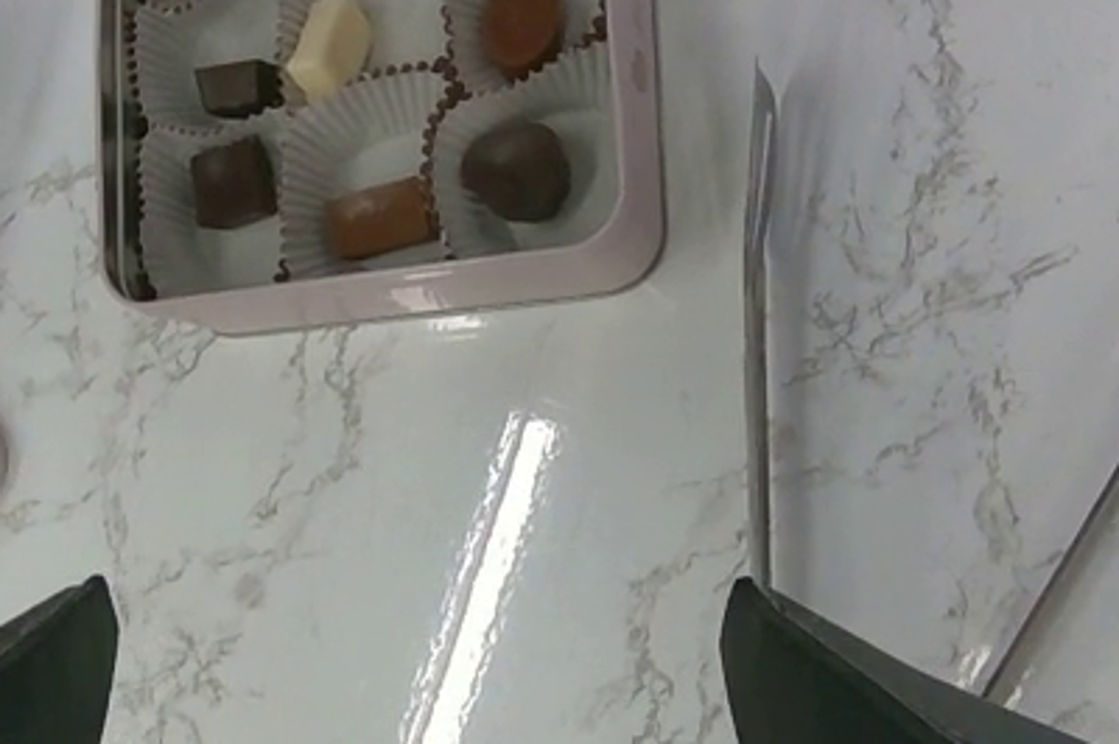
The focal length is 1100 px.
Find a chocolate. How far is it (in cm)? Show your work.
Pixel: (518, 166)
Opposite edges: (460, 172), (569, 172)
Span in pixels = 569 − 460 = 109 px
Actual span ≈ 3.4 cm
Depth = focal length × actual span / span in pixels = 1100 × 3.4 / 109 = 34.3 cm
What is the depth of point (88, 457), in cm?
43.9
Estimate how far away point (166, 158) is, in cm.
39.4
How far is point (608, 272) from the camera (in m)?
0.334
